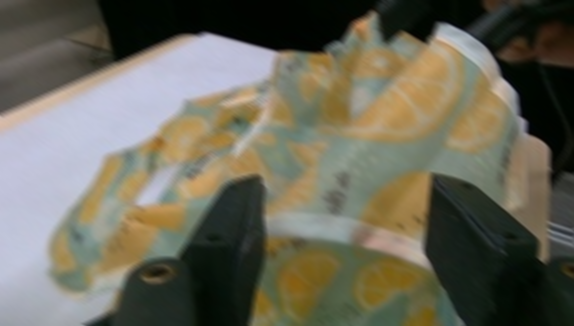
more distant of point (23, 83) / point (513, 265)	point (23, 83)
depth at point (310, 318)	15 centimeters
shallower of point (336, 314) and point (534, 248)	point (534, 248)
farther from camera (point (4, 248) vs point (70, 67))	point (70, 67)
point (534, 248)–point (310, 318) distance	10 centimeters
